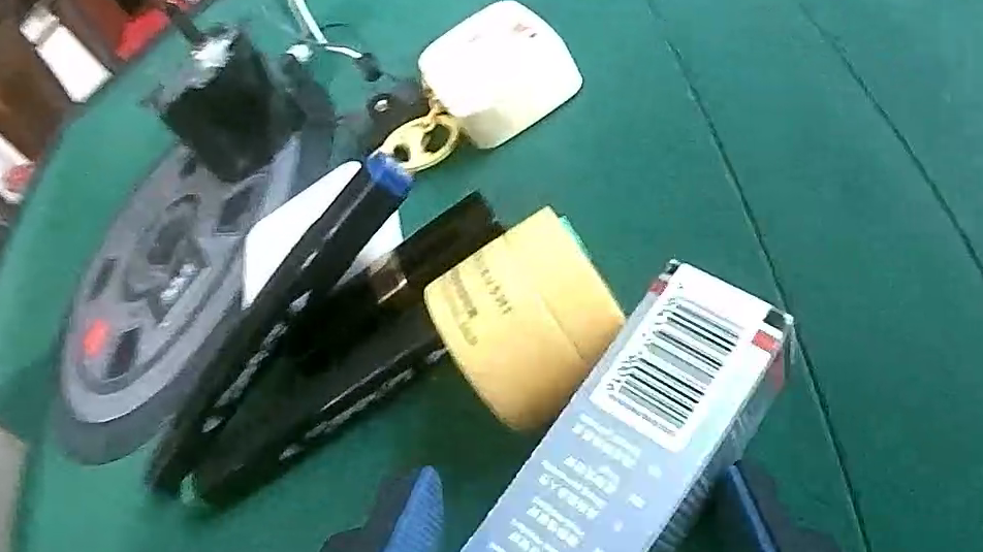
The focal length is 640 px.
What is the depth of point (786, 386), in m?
0.13
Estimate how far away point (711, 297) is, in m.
0.12
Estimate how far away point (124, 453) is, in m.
0.21
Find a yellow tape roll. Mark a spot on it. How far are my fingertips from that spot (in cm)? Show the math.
Where the fingertips would meet: pixel (581, 494), depth ≈ 12.9 cm
Yellow tape roll: pixel (526, 313), depth ≈ 12.2 cm
Ahead = object depth - fingertip depth = 12.2 - 12.9 = -0.7 cm
Right of the fingertips ≈ -1.1 cm
Down from the fingertips ≈ -3.8 cm
Total distance = √(ahead² + right² + down²) = √((-0.7)² + (-1.1)² + (-3.8)²) = 4.0 cm
